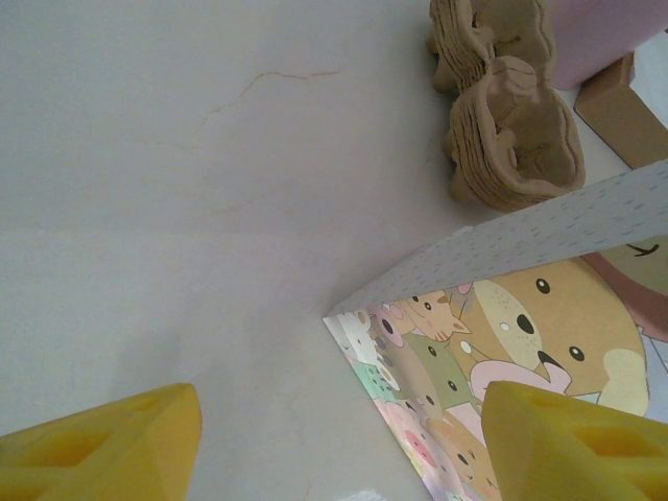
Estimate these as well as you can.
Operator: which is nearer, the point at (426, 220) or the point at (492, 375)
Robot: The point at (492, 375)
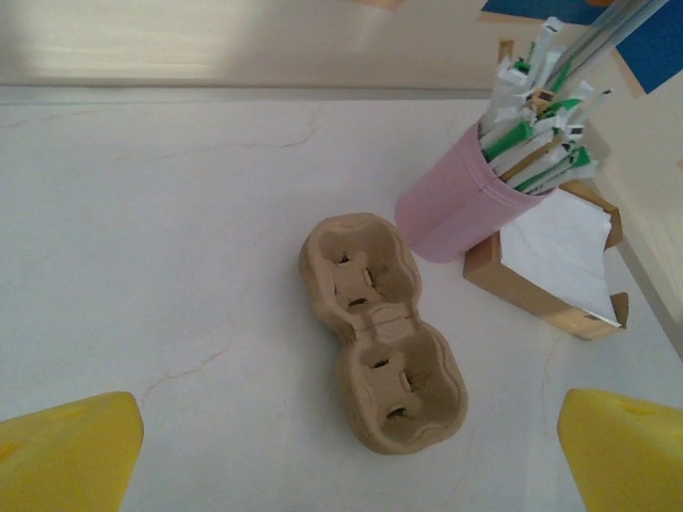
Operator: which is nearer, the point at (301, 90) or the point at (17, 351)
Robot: The point at (17, 351)
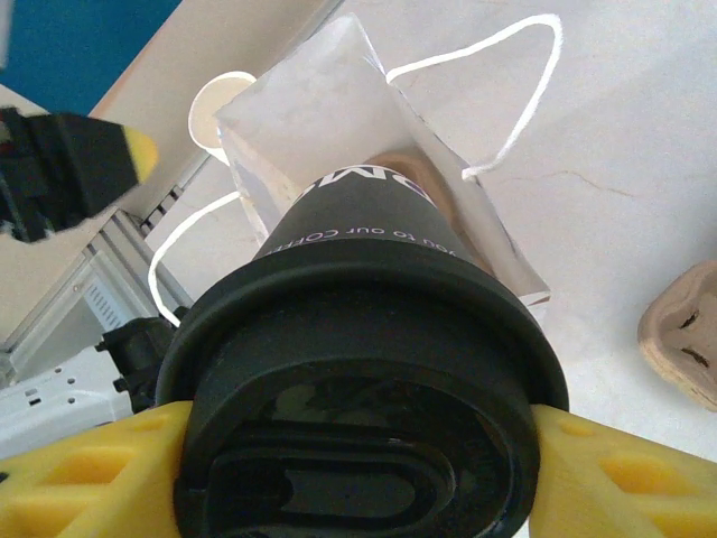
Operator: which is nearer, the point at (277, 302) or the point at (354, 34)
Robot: The point at (277, 302)
